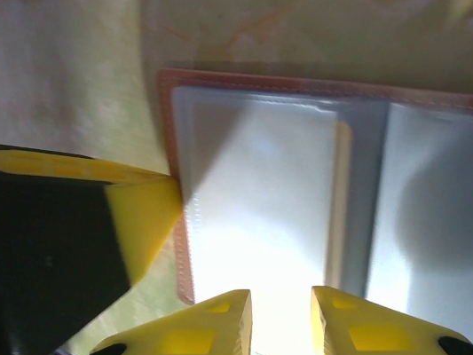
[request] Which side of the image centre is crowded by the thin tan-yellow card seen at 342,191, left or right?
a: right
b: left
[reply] a: right
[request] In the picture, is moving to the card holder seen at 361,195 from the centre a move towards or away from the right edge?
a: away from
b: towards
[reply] b: towards
